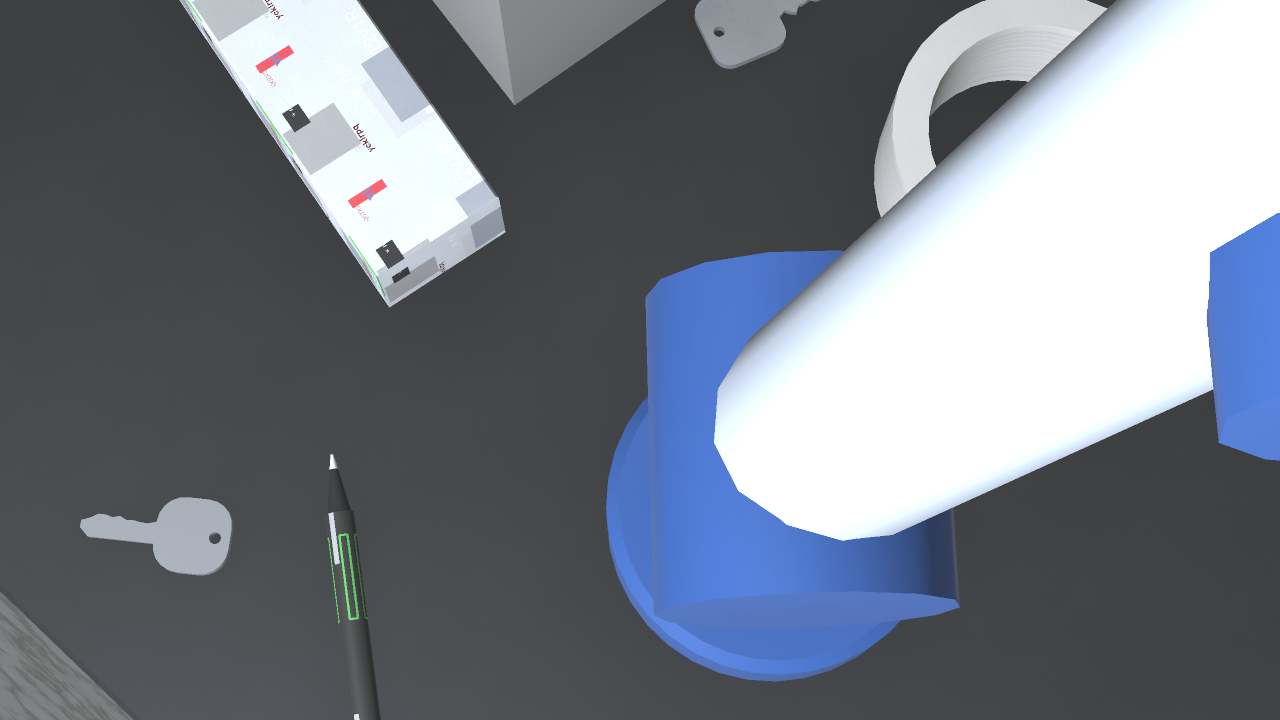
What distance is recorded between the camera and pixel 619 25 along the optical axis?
0.69 metres

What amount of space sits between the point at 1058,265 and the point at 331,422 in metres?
0.39

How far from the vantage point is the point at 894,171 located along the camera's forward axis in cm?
63.9

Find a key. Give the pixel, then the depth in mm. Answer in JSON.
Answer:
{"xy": [175, 534], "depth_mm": 646}

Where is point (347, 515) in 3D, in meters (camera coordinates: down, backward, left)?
(0.052, -0.642, 0.097)

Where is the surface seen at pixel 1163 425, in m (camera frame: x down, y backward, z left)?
(0.022, -0.661, -0.179)

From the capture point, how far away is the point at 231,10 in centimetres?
65.3

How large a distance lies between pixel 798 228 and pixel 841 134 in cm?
3.8

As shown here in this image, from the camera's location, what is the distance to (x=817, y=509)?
0.47 metres

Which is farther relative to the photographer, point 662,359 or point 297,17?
point 297,17

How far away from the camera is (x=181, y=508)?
2.125 ft

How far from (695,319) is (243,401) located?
0.693 feet

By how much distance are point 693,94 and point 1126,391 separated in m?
0.37

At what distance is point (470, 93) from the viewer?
68.8 centimetres

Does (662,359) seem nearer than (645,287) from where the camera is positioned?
Yes

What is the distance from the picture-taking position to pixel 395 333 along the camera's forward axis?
2.186 feet

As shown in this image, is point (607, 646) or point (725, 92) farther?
point (725, 92)

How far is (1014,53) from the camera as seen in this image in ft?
2.19
